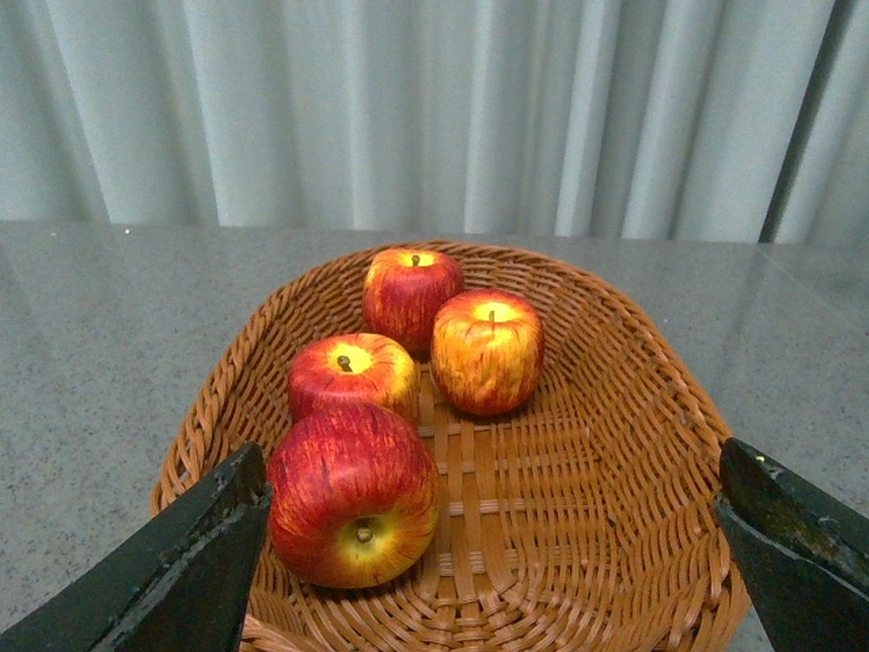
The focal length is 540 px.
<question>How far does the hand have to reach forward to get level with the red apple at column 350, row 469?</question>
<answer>68 mm or so.</answer>
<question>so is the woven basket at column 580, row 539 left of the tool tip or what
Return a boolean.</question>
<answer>False</answer>
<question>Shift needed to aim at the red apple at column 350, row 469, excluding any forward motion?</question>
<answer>The move is 39 mm left and 71 mm down.</answer>
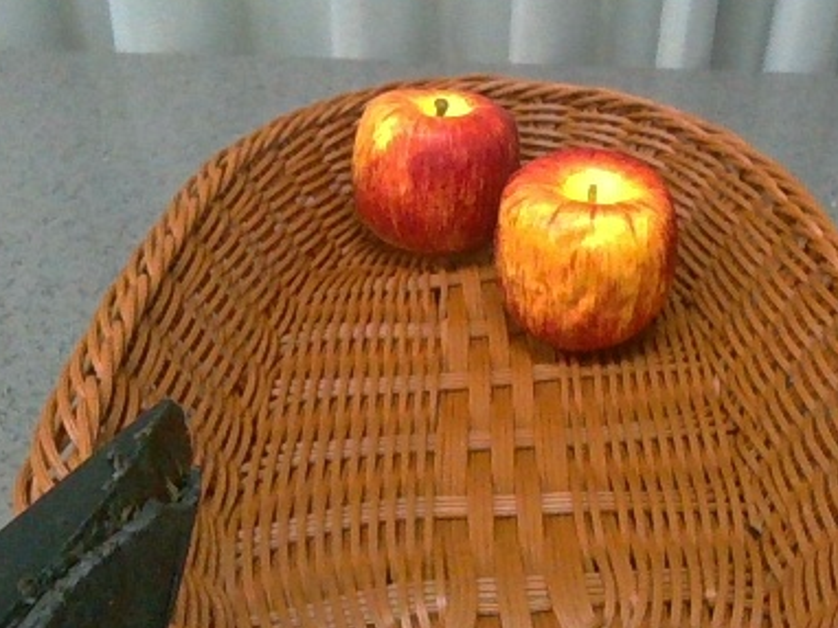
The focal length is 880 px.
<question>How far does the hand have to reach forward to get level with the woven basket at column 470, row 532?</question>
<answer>104 mm or so.</answer>
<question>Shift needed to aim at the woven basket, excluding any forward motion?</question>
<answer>The move is 6 mm left and 141 mm down.</answer>
